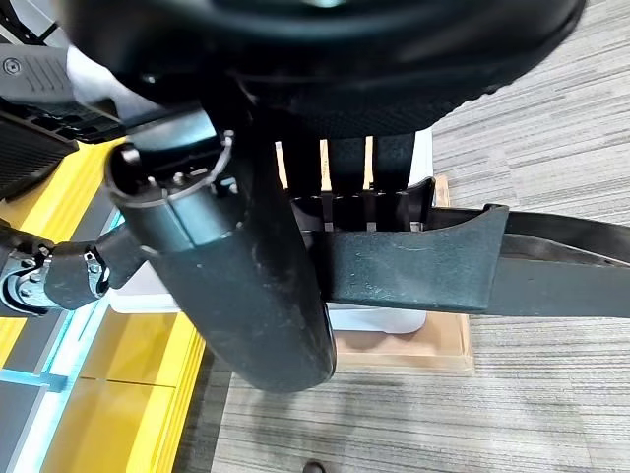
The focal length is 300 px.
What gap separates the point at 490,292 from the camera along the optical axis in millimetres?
101

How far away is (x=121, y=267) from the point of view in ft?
0.921

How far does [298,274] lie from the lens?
85mm

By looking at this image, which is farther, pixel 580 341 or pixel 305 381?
pixel 580 341

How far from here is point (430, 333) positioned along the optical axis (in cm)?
60.1

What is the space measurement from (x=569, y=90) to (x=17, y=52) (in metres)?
1.170

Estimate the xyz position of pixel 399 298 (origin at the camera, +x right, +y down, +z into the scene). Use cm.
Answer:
(2.8, 1.7, 9.8)

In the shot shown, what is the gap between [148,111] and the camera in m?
0.057

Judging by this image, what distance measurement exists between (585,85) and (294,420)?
1217 millimetres

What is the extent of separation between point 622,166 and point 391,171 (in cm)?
89.7

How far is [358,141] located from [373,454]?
75.7 centimetres

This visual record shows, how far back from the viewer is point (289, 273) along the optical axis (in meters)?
0.081

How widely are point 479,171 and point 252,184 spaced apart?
94.9 centimetres

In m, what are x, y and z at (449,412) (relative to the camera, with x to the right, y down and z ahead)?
(0.283, 0.351, 0.623)

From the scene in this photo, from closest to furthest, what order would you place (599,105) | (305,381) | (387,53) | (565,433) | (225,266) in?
(387,53)
(225,266)
(305,381)
(565,433)
(599,105)

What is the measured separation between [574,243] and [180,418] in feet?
2.645

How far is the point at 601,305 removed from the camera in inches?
4.21

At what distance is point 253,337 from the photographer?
86 mm

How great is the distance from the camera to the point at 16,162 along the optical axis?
142 millimetres

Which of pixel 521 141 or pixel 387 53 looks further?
pixel 521 141

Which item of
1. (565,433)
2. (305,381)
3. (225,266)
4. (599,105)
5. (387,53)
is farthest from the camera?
(599,105)

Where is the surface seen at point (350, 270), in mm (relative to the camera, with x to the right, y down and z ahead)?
(12, 8, 95)

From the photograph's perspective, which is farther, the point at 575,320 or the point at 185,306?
the point at 575,320
